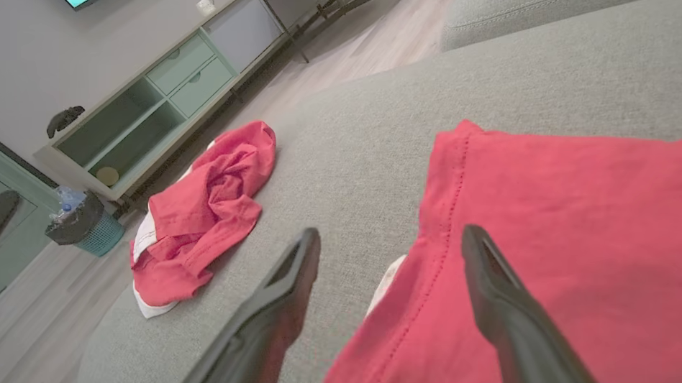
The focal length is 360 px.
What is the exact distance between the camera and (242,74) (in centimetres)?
233.5

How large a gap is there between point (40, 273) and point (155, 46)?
4.949 feet

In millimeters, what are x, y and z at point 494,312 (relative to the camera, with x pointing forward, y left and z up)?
(75, -34, -27)

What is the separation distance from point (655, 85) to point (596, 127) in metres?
0.040

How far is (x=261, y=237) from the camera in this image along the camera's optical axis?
1.010ft

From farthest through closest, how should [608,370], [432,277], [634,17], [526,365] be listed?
[634,17], [432,277], [608,370], [526,365]

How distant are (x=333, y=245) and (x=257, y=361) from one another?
0.170m

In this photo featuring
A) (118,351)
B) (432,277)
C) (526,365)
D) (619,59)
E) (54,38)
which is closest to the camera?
(526,365)

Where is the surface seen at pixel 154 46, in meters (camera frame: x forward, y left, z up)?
(2.262, 1.090, 0.853)

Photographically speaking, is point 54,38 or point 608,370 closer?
point 608,370

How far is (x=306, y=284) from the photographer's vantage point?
92mm

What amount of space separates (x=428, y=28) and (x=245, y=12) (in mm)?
1352

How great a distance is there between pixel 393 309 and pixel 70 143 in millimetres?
2202

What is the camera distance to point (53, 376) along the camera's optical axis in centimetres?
127.2

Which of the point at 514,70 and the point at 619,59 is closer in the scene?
the point at 619,59

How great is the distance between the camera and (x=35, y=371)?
138.4 cm

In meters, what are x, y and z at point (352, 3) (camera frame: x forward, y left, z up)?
(2.333, -0.081, 1.205)

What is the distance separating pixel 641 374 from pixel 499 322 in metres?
0.048

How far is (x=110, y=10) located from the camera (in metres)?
2.117

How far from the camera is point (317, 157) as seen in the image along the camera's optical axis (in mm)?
353

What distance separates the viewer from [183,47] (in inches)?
83.00

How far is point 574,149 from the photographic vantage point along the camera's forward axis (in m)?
0.124

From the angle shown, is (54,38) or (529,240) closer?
(529,240)
